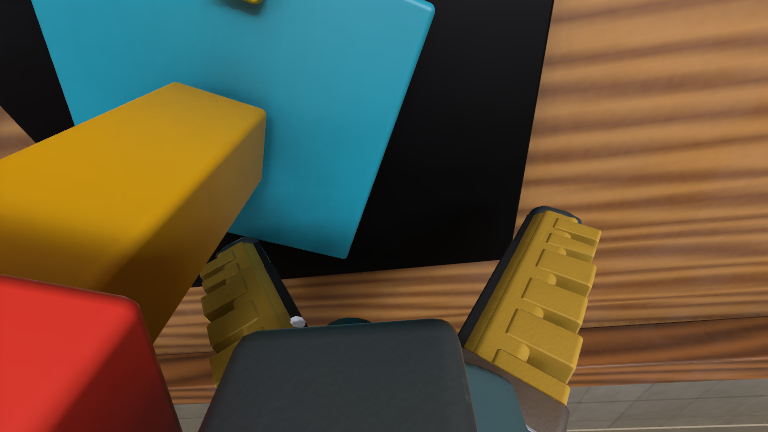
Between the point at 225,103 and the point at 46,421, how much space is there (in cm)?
8.4

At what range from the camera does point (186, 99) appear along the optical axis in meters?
0.08

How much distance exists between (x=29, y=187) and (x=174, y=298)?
2.9 centimetres

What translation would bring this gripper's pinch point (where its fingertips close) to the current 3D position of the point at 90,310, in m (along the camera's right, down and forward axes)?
(-0.029, -0.006, -0.104)

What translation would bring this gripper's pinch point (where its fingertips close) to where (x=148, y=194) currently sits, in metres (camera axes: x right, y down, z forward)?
(-0.045, -0.018, -0.078)

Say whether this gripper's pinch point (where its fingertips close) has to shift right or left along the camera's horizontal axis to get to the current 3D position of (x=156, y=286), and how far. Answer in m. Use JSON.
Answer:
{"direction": "left", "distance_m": 0.045}

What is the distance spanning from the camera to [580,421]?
2653mm

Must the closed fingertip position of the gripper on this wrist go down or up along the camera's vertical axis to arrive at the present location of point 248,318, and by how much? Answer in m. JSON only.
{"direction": "down", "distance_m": 0.017}

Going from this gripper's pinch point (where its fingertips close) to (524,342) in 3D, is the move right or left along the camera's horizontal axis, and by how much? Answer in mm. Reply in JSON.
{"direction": "right", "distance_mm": 32}

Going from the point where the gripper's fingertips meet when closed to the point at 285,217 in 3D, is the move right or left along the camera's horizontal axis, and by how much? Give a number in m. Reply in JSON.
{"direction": "left", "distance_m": 0.047}

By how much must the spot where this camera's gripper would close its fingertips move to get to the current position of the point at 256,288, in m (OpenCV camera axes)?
(-0.047, 0.010, -0.030)

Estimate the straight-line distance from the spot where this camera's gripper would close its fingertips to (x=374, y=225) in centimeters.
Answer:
4.4

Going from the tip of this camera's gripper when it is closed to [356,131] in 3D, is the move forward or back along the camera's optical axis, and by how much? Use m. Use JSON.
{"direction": "back", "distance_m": 0.026}

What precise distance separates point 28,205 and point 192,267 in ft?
0.09

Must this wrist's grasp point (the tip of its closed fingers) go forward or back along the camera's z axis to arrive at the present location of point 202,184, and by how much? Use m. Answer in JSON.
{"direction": "back", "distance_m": 0.069}

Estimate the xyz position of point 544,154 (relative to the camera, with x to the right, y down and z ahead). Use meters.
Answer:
(0.087, -0.033, 0.157)

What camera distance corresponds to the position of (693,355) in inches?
9.12

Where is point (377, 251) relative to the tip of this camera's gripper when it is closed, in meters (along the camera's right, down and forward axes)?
(-0.007, 0.008, 0.056)

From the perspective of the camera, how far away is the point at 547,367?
0.07 metres

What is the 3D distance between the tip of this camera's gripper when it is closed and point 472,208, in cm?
6.0
